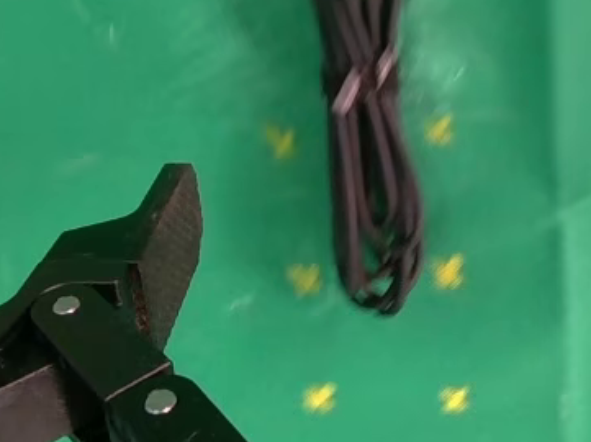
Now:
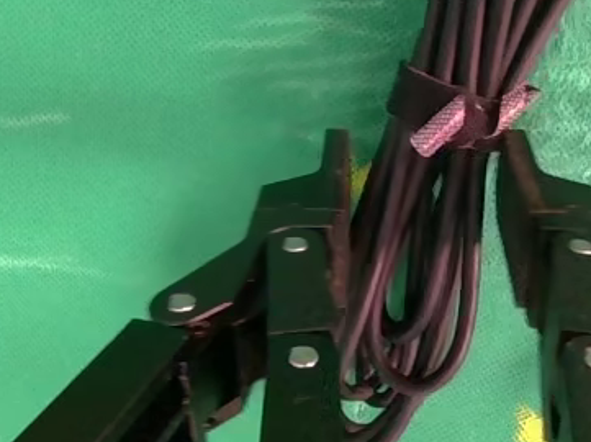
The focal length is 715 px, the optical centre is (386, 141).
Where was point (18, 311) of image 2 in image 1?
hidden
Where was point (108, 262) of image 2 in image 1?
hidden
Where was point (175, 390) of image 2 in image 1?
on the gripper
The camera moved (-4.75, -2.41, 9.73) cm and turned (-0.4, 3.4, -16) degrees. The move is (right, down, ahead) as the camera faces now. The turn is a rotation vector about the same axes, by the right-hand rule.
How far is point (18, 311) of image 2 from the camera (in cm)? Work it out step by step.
In image 1: hidden, so can't triangulate
Depth ≈ 19.6 cm
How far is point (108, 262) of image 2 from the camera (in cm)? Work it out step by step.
In image 1: hidden, so can't triangulate
Depth ≈ 19.0 cm
